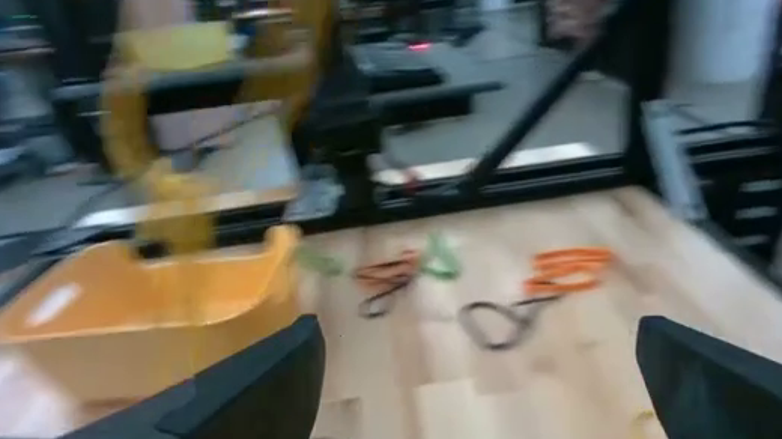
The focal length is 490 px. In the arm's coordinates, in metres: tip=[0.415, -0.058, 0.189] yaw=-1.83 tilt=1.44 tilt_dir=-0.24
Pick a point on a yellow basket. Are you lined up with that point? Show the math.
Yellow basket: at (137, 342)
Going straight down, the gripper lands: below the image
Error right in the image ≈ -0.231 m
Error up in the image ≈ 0.176 m
Image right, in the arm's axes = (cos(yaw), sin(yaw)) = (cos(-1.83), sin(-1.83)) = (-0.256, -0.967)
Image up, in the arm's axes = (-sin(yaw), cos(yaw)) = (0.967, -0.256)
Move = error right * image right + error up * image up = -0.231 * (-0.256, -0.967) + 0.176 * (0.967, -0.256) = (0.229, 0.178) m
Target = tip + move = (0.415, -0.058) + (0.229, 0.178) = (0.644, 0.120) m
Length of the move = sqrt(0.229^2 + 0.178^2) = 0.290 m
Lined up (within 0.02 m)? 0.290 >= 0.02, so no
